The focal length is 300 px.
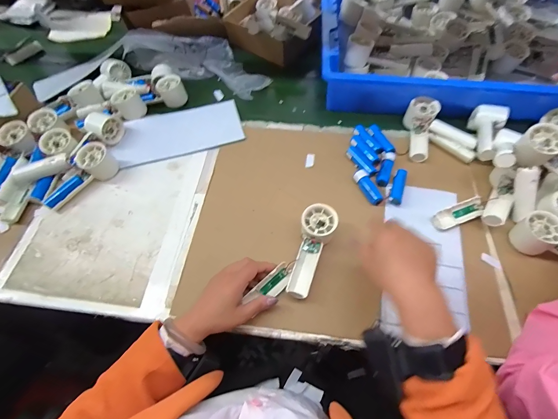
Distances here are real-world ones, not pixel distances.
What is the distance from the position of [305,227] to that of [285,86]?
1.666 ft

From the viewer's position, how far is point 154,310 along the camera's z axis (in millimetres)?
463

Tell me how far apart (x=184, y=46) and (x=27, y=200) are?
484mm

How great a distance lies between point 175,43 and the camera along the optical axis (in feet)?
2.347

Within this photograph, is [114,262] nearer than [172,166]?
Yes

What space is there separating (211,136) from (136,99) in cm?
19.6

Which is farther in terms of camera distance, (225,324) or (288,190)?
(288,190)

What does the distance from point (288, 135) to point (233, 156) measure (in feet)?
0.430

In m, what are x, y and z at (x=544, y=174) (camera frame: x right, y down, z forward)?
(0.478, -0.064, 0.532)

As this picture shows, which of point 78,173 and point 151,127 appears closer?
point 78,173

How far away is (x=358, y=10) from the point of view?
2.351ft

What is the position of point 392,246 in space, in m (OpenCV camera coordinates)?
(0.133, 0.043, 0.347)

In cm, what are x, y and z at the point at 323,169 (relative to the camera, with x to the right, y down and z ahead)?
(9.0, -8.1, 59.9)

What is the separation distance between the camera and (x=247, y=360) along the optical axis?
1.084 metres

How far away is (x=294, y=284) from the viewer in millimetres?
462

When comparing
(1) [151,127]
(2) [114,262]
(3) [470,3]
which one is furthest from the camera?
(3) [470,3]

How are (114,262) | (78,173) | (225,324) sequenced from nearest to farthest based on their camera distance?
(225,324) < (114,262) < (78,173)

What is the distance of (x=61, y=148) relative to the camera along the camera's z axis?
581 mm

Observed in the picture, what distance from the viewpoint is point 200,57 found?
2.520 ft

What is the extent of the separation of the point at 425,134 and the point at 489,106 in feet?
0.463

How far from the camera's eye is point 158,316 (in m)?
0.459

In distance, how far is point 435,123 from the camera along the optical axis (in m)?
0.620

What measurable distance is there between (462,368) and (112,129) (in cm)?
71.2
